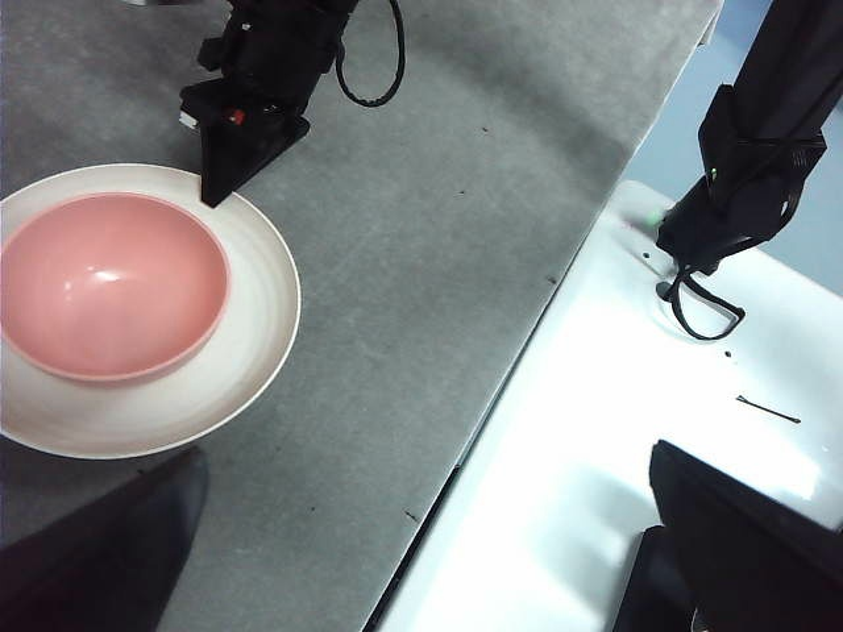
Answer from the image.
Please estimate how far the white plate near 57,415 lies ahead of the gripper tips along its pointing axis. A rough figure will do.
8 inches in the pointing direction.

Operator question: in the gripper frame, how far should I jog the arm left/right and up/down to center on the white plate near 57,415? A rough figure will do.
Shift 8 inches to the left and 4 inches down.

